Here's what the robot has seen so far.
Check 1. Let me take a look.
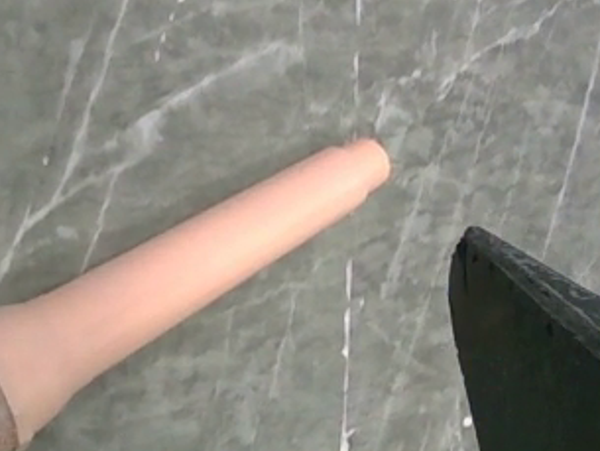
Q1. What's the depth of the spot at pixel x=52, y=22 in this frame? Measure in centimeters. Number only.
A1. 32.4

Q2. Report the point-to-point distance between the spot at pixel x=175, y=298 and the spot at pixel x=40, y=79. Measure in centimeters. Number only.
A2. 10.0

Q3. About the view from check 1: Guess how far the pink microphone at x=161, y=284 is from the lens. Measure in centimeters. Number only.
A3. 31.6

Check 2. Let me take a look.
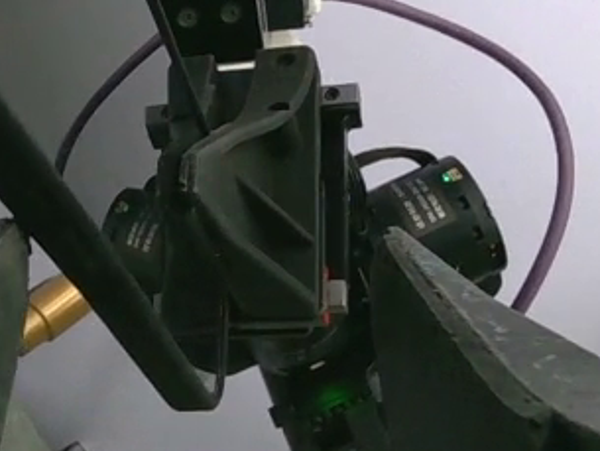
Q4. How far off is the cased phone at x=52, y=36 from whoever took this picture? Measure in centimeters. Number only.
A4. 12.7

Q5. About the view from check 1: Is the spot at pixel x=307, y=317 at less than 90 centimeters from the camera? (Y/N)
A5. Y

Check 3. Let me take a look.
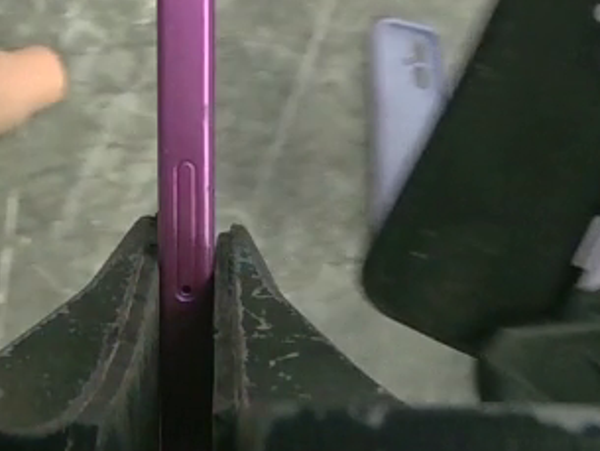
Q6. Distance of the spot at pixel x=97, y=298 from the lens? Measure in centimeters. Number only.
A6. 10.4

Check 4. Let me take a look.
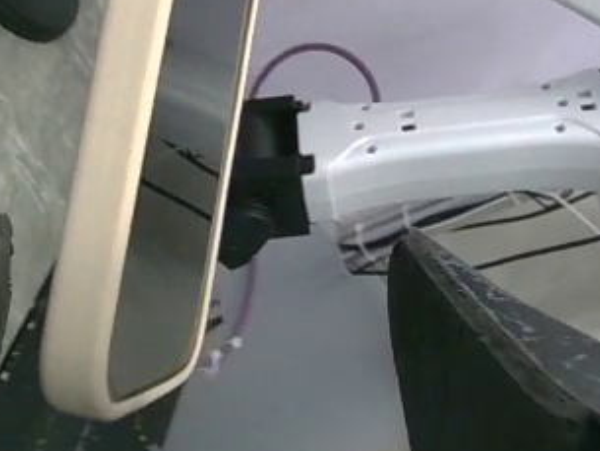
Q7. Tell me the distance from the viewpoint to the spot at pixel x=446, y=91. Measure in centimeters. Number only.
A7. 82.4

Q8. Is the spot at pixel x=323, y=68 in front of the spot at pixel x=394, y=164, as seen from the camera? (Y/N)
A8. N

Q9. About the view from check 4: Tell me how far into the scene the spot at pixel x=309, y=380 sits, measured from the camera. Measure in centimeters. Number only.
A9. 74.8

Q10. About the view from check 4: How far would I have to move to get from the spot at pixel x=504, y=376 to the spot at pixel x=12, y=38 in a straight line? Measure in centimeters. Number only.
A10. 54.3

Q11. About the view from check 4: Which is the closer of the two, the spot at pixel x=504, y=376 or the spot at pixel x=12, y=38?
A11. spot at pixel x=504, y=376

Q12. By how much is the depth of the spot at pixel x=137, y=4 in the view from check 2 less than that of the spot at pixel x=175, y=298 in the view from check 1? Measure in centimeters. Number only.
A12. 13.6

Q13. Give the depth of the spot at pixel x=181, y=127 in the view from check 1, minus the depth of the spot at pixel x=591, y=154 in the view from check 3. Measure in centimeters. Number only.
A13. 6.3

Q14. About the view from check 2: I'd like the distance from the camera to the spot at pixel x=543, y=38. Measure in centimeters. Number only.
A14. 78.1

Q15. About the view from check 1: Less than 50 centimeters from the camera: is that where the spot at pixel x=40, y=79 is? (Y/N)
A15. Y

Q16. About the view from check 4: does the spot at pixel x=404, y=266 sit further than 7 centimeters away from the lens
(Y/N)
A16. Y

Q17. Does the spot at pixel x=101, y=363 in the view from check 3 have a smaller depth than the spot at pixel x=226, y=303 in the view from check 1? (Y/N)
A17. Y

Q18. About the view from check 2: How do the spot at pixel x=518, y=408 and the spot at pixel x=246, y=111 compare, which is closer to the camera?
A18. spot at pixel x=518, y=408

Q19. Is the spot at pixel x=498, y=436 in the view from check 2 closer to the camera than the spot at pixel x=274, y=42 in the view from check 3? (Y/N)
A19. Y

